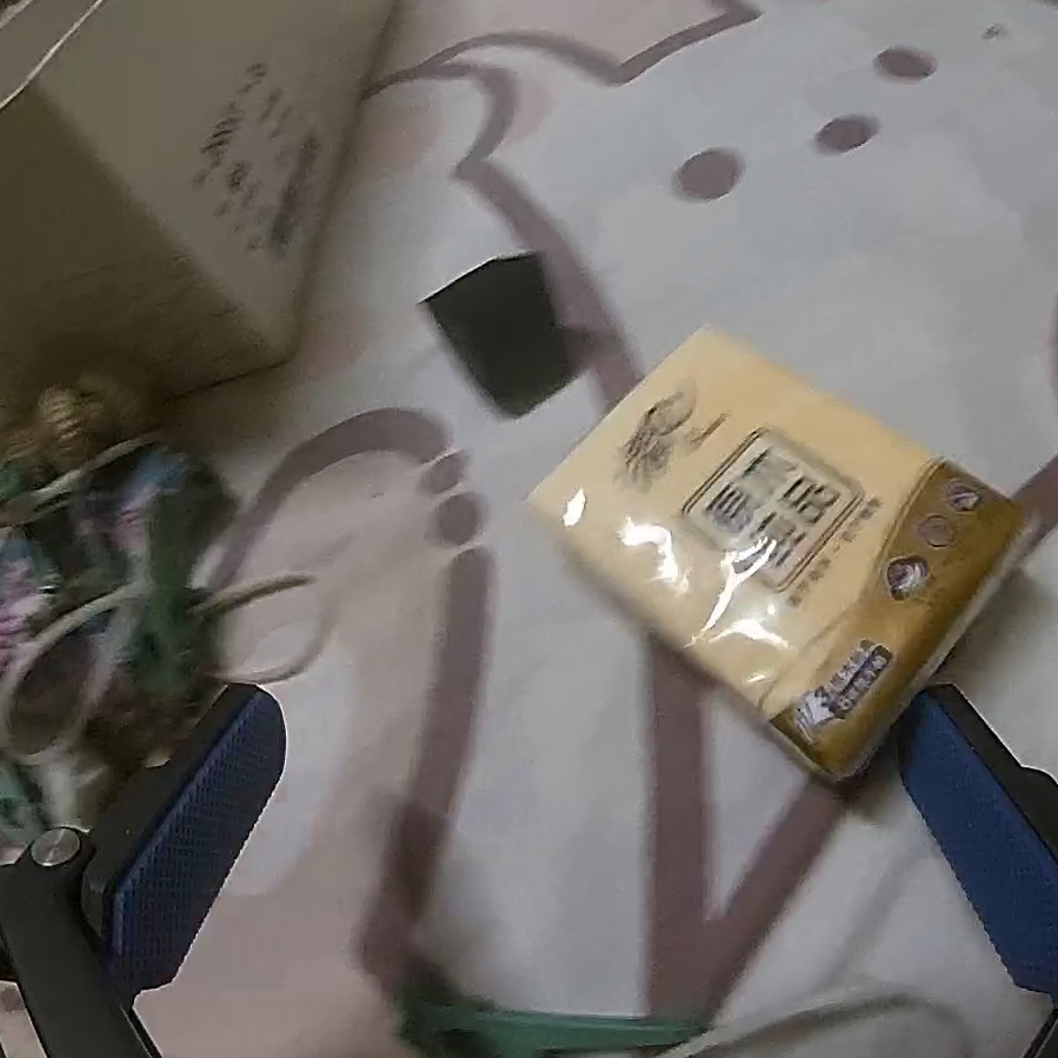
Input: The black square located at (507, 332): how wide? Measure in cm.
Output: Approximately 2.7 cm.
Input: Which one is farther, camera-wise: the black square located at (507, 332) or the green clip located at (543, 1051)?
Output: The more distant is the black square.
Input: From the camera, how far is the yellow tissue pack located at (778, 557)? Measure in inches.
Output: 4.4 in, roughly.
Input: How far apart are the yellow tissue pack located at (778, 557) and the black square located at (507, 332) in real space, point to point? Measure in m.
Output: 0.087 m
